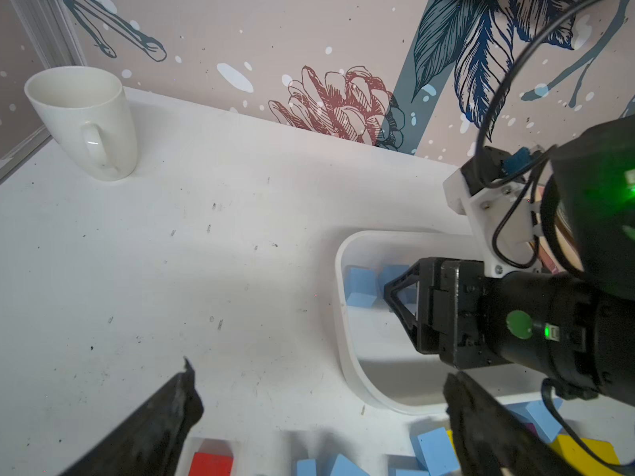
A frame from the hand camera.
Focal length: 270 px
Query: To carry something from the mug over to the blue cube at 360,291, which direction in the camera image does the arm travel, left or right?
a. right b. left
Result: a
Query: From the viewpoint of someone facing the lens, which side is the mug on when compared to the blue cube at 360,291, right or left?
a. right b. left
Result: a
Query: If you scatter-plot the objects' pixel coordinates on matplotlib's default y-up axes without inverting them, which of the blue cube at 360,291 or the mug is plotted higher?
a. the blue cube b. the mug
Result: a
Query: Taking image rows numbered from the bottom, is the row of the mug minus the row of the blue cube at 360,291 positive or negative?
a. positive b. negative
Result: a
